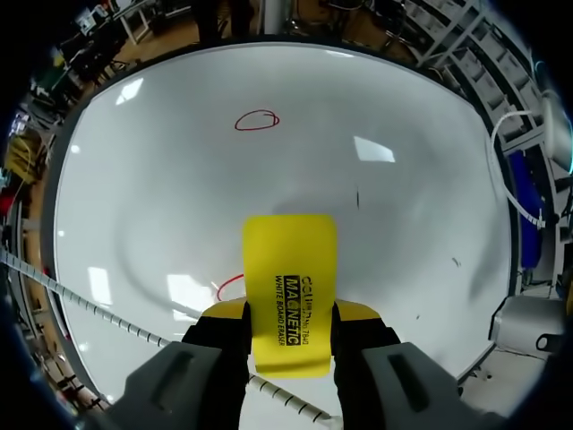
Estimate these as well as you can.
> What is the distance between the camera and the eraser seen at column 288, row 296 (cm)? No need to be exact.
Around 9 centimetres
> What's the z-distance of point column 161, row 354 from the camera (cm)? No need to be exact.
Around 4 centimetres
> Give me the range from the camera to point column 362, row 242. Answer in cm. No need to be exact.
Around 15 centimetres
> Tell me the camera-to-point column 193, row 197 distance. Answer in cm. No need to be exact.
Around 14 centimetres
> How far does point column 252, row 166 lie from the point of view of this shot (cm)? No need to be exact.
Around 15 centimetres
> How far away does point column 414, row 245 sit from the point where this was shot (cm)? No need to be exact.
Around 16 centimetres
